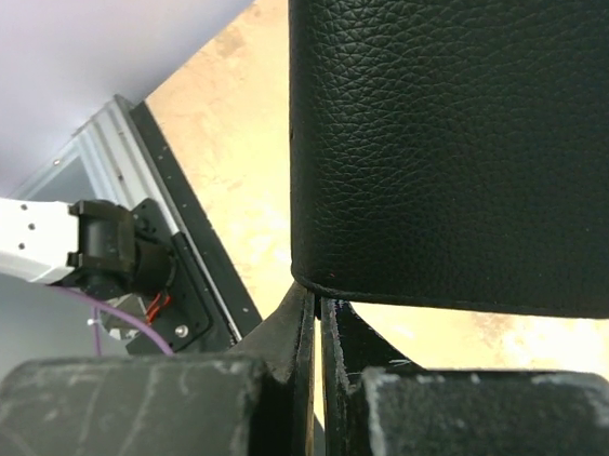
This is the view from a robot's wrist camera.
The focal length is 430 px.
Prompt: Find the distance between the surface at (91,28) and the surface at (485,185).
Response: Somewhere around 60.8 cm.

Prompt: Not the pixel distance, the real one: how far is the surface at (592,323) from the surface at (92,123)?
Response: Just about 68.6 cm.

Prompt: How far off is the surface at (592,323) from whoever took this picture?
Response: 34.1 cm from the camera.

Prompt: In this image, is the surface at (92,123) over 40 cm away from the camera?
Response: Yes

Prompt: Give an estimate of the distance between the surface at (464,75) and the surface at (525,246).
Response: roughly 4.4 cm

